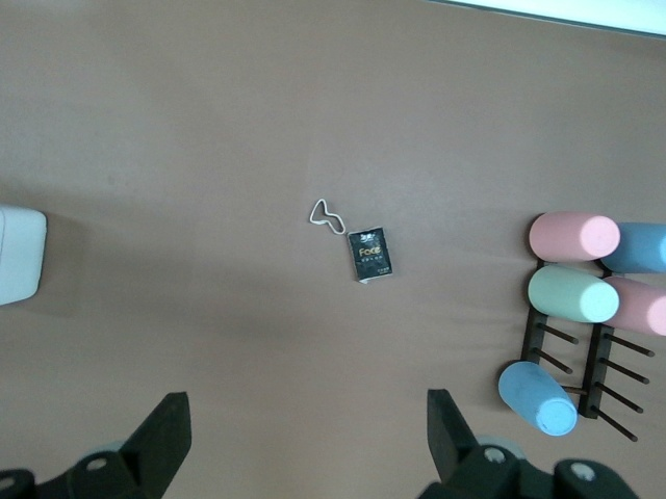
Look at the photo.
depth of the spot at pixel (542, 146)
approximately 61.6 cm
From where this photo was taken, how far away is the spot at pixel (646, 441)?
approximately 64.1 cm
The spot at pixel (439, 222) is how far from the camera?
approximately 62.5 cm
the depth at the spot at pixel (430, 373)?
approximately 63.9 cm
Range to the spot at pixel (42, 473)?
approximately 65.7 cm
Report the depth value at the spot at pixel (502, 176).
approximately 62.0 cm
